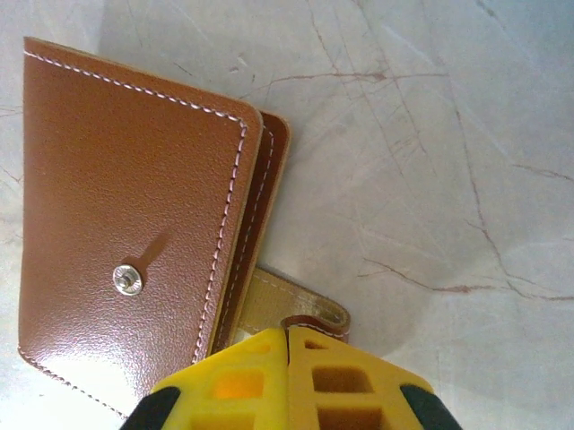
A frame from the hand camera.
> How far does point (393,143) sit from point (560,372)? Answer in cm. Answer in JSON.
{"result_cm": 6.6}
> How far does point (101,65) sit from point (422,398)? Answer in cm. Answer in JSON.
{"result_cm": 9.8}
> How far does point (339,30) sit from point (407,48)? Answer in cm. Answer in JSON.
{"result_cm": 1.6}
